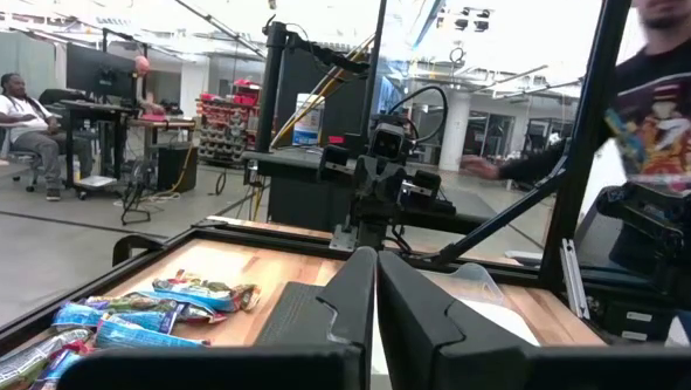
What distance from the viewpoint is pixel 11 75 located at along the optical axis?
318.0 centimetres

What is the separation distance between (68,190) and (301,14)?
8.765 feet

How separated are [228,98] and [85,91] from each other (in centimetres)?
129.5

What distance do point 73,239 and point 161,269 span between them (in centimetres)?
214.9

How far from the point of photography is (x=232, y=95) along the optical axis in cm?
412.9

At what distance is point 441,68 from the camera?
12.596 ft

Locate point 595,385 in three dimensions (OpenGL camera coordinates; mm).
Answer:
(24, -18, -36)

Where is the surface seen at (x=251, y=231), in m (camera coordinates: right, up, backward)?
(-0.158, -0.061, -0.634)

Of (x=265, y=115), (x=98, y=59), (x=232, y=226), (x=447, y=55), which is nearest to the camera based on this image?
(x=232, y=226)

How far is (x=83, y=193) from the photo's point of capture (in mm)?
2833

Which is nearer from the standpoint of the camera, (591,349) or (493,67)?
(591,349)

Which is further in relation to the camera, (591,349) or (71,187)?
(71,187)

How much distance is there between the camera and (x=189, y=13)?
389.5 centimetres

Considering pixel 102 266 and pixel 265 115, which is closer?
pixel 265 115

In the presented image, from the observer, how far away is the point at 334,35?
3.935 meters

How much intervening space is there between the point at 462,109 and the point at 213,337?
3658 millimetres

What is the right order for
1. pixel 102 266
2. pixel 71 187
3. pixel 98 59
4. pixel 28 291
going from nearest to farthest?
pixel 28 291, pixel 102 266, pixel 71 187, pixel 98 59

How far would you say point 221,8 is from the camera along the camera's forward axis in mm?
3886

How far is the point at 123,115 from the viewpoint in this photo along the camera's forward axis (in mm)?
3383

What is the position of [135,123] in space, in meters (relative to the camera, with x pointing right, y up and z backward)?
(-1.918, 0.649, -3.408)

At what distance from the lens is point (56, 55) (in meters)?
3.566

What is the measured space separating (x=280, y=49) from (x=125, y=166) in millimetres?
3021

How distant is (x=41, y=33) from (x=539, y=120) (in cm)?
501.4
